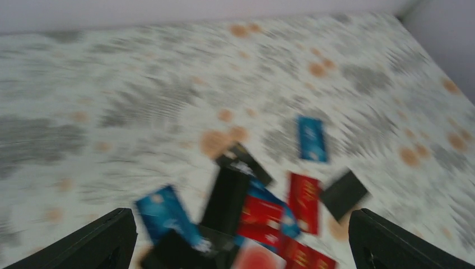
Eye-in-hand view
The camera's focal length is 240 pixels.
> If this photo were rotated a quarter turn clockwise, which part would the blue VIP card located at (312, 148) end up in, bottom or top? Return JSON.
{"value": "bottom"}
> Hit the blue VIP card located at (312, 148) sideways toward the nearest side edge of the frame. Which way is that, right or left? Return JSON.
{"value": "right"}
